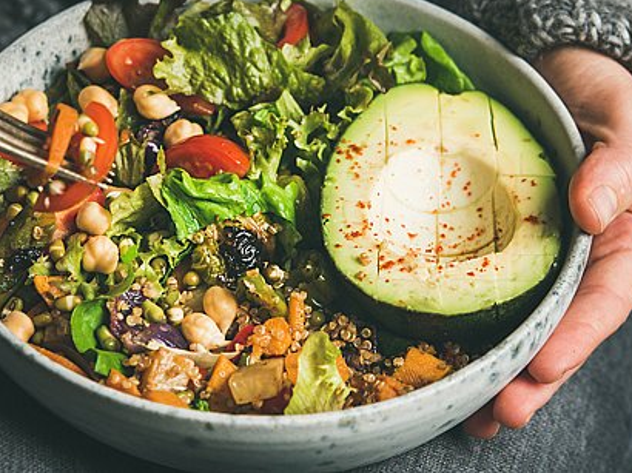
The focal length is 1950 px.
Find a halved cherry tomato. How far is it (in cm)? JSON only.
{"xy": [208, 156], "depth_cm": 61.7}
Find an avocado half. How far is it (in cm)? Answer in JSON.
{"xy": [443, 216], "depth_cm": 60.3}
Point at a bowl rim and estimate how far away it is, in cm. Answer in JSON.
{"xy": [262, 421], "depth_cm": 53.8}
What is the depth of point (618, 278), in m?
0.629
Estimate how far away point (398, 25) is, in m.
0.656
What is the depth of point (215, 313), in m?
0.588
